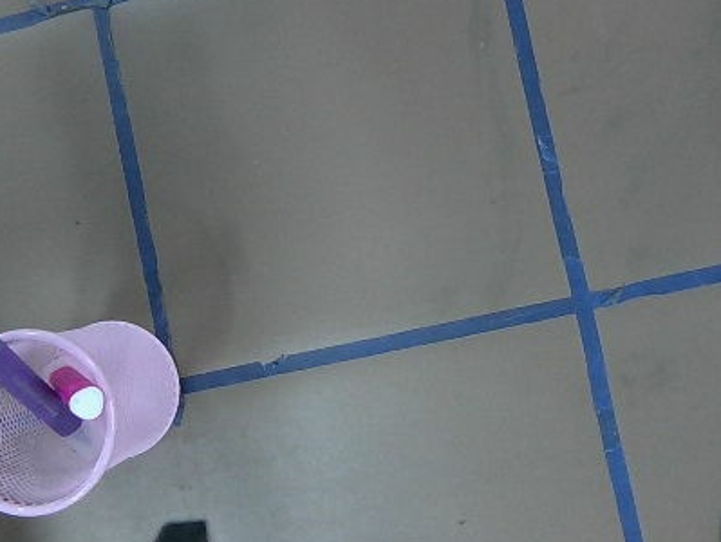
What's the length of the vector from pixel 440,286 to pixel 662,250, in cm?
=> approx. 12.8 centimeters
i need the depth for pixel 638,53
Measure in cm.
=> approx. 47.1 centimeters
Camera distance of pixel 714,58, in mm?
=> approx. 466 millimeters
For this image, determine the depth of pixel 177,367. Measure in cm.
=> approx. 51.1 centimeters
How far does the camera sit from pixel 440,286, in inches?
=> approx. 19.3 inches
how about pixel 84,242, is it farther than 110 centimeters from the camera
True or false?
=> false
